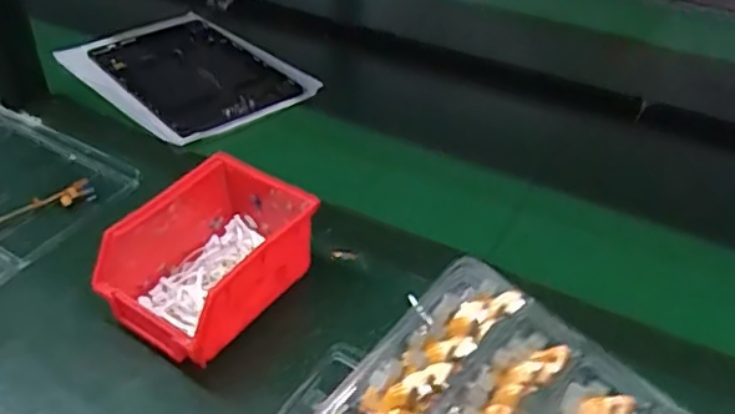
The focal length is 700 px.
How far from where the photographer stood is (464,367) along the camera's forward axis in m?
0.38

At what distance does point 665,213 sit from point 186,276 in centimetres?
54.7

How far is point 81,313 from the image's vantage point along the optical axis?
1.739 feet

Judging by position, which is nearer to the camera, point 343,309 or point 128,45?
point 343,309

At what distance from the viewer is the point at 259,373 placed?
485mm

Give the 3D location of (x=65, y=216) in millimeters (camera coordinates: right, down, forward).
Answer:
(-274, 8, 633)

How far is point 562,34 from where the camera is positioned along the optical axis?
1247mm

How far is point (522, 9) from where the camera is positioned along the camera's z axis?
1224 millimetres

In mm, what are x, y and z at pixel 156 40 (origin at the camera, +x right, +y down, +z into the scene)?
(-283, -223, 935)

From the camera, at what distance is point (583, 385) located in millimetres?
376

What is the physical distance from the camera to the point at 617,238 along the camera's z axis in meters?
0.61

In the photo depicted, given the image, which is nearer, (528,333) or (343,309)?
(528,333)

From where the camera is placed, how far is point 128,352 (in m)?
0.51

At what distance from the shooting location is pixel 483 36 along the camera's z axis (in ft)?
4.19

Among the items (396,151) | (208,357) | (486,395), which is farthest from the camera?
(396,151)

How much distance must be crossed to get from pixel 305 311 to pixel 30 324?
0.681 feet

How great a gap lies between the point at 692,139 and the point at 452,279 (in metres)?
0.50

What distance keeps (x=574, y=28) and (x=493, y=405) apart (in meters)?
1.01

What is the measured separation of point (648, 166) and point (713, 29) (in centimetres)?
54.6

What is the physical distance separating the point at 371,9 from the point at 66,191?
74.0 centimetres

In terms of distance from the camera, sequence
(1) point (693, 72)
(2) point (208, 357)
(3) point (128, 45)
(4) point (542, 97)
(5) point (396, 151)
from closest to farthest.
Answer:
(2) point (208, 357), (5) point (396, 151), (4) point (542, 97), (3) point (128, 45), (1) point (693, 72)

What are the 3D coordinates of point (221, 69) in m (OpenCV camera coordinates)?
(-0.179, -0.168, 0.854)

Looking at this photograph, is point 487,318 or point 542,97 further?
point 542,97
